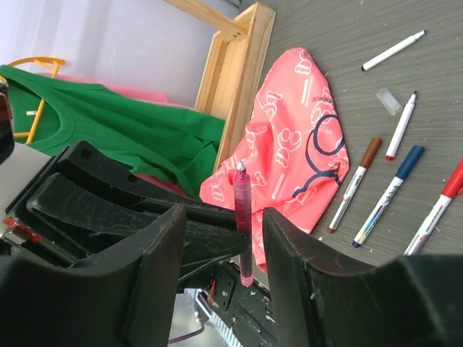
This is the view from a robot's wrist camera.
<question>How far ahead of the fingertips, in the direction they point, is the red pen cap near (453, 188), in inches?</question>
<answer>3 inches</answer>
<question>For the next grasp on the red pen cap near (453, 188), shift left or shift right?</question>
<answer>Right</answer>
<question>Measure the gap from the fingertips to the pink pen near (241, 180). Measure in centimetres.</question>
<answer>2 centimetres</answer>
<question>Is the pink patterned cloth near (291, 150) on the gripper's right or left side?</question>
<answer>Right</answer>
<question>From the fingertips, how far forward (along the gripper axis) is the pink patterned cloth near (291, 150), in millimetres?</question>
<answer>241 millimetres</answer>
